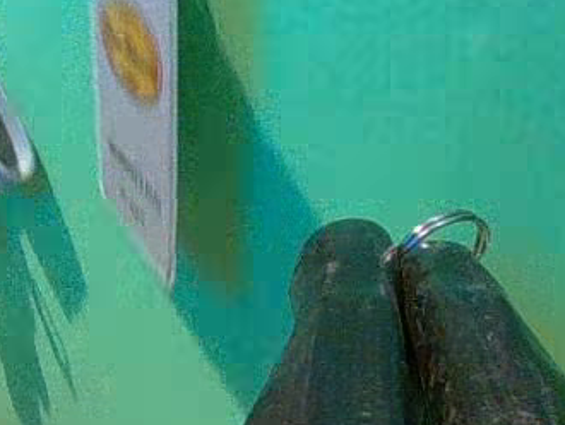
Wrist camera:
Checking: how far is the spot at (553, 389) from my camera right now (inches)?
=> about 2.5 inches
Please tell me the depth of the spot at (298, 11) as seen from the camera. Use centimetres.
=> about 12.7 centimetres
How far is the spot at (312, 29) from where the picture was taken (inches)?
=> about 5.0 inches
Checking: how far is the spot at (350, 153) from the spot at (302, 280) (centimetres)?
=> about 5.2 centimetres
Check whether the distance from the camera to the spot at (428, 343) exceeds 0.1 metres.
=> no
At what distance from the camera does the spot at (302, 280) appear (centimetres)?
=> about 8.6 centimetres
